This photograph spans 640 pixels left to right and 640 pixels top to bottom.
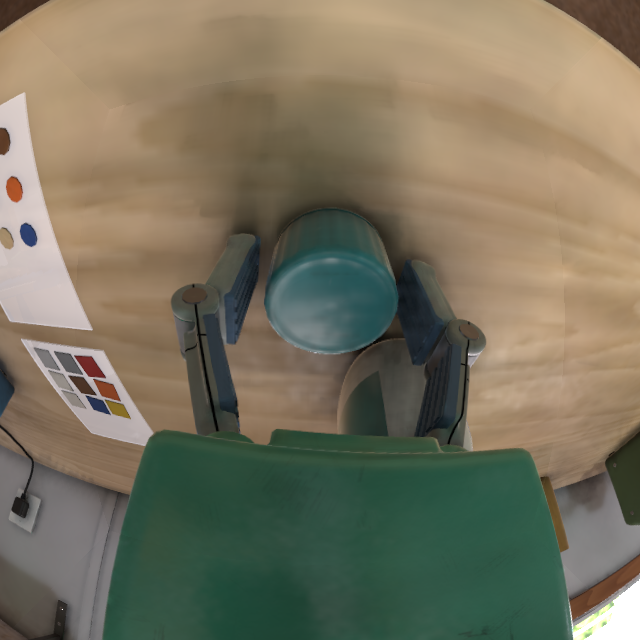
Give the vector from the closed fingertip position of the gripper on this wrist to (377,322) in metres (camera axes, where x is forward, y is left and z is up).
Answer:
(-0.011, -0.017, -0.017)

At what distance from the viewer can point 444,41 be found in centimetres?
7.4

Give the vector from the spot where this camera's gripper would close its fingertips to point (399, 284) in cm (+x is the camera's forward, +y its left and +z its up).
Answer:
(0.9, -3.1, 0.0)

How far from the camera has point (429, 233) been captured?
0.420ft

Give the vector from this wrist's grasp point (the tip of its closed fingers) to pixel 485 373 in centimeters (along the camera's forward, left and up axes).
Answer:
(6.7, -11.0, -5.3)

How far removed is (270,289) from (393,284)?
0.138ft

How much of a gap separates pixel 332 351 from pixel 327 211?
0.06 m

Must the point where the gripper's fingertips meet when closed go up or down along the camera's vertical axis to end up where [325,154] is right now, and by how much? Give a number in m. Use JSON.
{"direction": "up", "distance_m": 0.047}

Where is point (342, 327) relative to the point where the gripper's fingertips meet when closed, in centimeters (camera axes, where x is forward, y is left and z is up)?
(-1.0, -0.4, -1.9)

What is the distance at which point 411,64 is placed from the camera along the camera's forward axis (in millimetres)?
82

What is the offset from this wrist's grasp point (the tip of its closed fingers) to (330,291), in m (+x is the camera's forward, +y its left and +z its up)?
(-0.020, 0.001, -0.006)

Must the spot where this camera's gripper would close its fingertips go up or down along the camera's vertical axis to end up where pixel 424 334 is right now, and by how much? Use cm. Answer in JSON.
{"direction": "down", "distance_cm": 2.1}

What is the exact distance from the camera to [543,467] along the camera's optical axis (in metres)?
0.36

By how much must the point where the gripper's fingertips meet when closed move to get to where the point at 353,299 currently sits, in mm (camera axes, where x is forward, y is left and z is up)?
(-18, -7, -9)

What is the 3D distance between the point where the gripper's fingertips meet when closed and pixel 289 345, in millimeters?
60

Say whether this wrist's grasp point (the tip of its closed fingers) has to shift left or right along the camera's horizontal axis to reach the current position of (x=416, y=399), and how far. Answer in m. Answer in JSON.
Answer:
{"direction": "right", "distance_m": 0.039}

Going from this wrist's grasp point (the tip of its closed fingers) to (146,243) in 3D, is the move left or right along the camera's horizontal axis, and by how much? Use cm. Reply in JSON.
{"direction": "left", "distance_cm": 8.7}

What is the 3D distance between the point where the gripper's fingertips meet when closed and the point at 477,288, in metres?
0.08

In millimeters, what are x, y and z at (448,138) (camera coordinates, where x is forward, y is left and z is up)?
(100, -50, 71)
